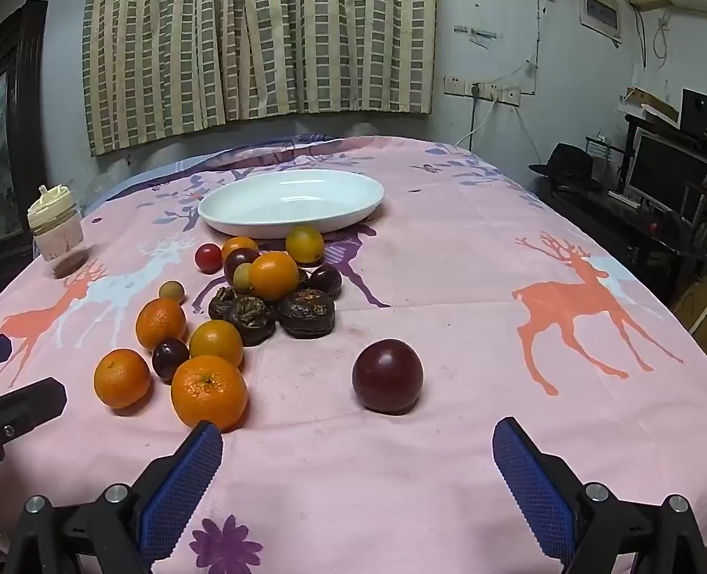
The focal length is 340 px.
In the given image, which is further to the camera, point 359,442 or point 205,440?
point 359,442

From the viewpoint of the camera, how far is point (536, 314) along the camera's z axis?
0.26m

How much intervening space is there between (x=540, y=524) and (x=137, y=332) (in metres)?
0.27

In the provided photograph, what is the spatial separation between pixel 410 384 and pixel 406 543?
85 mm

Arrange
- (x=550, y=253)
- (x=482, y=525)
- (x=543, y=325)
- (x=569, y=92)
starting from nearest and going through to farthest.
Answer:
(x=482, y=525), (x=543, y=325), (x=550, y=253), (x=569, y=92)

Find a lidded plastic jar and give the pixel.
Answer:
(56, 231)

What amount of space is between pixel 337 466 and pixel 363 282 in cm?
18.6

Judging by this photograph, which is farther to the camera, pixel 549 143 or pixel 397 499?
pixel 549 143

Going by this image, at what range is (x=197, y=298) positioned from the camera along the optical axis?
29.2 centimetres

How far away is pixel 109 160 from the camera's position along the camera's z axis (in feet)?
3.82

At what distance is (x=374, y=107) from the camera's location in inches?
41.75

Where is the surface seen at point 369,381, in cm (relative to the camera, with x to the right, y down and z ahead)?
(0.9, 5.0, 17.6)

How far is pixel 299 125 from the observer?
1.22 meters

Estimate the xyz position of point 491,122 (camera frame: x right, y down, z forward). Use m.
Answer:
(0.567, -0.707, 1.217)

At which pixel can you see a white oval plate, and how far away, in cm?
(292, 202), 49.5 cm

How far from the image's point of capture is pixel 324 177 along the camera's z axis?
0.54 meters

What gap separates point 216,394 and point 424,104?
3.956 ft

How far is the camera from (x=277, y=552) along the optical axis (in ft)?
0.34

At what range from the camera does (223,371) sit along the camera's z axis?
0.557 ft

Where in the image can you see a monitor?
(670, 176)
